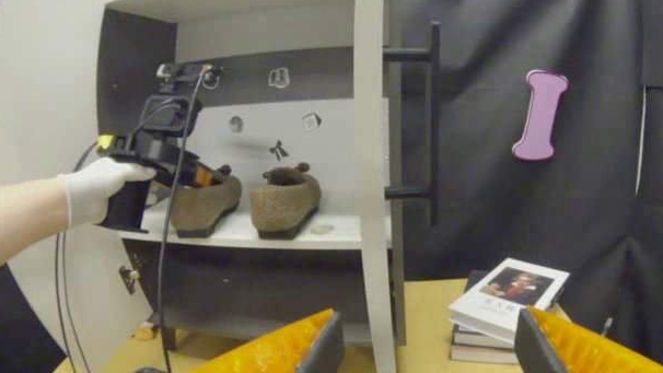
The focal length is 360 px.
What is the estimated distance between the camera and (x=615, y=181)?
0.784 metres

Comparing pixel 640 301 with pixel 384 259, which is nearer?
pixel 384 259

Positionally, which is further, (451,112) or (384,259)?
(451,112)

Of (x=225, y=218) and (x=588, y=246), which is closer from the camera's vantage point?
(x=225, y=218)

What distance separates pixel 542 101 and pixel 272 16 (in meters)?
0.749

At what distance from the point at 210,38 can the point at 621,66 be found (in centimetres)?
110.8

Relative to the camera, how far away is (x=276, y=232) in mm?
502

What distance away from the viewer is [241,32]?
706mm

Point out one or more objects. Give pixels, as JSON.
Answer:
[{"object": "black handle", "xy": [427, 123]}, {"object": "cable", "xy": [163, 293]}]

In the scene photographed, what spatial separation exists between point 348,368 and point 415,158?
62.3 centimetres

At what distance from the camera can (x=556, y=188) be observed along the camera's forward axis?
2.818 feet

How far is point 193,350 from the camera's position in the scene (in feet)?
2.067

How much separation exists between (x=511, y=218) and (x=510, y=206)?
43mm

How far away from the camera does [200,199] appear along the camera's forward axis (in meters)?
0.496

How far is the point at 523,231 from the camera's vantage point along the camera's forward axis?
3.008 feet

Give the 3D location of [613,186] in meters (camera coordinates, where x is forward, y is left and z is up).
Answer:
(0.790, -0.824, -0.005)

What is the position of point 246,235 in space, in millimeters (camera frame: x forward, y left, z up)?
(517, 131, -83)

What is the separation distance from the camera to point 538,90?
0.810m
